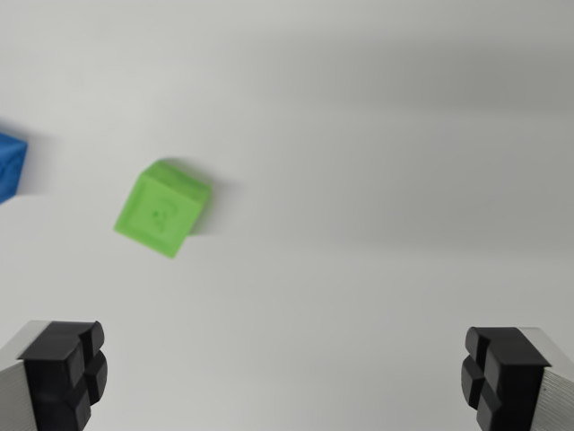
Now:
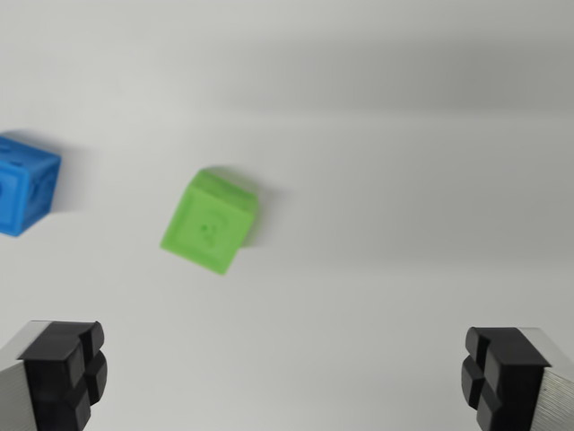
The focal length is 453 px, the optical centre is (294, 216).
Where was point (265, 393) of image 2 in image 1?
[215, 372]
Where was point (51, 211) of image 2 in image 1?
[17, 193]
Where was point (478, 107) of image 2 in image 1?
[414, 114]
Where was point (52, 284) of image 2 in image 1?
[17, 261]
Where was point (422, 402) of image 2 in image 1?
[362, 386]
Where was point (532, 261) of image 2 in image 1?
[463, 258]
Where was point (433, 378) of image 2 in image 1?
[372, 363]
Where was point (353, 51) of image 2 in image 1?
[300, 58]
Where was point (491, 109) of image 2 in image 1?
[425, 116]
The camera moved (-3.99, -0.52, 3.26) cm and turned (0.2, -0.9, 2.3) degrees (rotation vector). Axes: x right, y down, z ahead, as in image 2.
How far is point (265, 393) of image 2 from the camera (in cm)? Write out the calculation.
In image 1: (215, 372)
Lens distortion: small
Without the rotation = (215, 372) rotated by (-0.2, 0.9, -2.3) degrees = (229, 376)
Parallax in x = 229 - 265 = -36 px
Pixels from centre = 229 - 294 = -65 px
Depth = (focal length * move right - pixels from centre * move ahead) / parallax = (453 * (-3.99) - (-65) * 3.26) / (-36) = (-1807.47 - (-211.9)) / (-36) = -1595.57 / (-36) = 44.3 cm
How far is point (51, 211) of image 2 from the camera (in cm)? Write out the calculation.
In image 1: (17, 193)
Lens distortion: small
Without the rotation = (17, 193) rotated by (-0.2, 0.9, -2.3) degrees = (26, 206)
Parallax in x = 26 - 51 = -25 px
Pixels from centre = 26 - 294 = -268 px
Depth = (focal length * move right - pixels from centre * move ahead) / parallax = (453 * (-3.99) - (-268) * 3.26) / (-25) = (-1807.47 - (-873.68)) / (-25) = -933.79 / (-25) = 37.4 cm
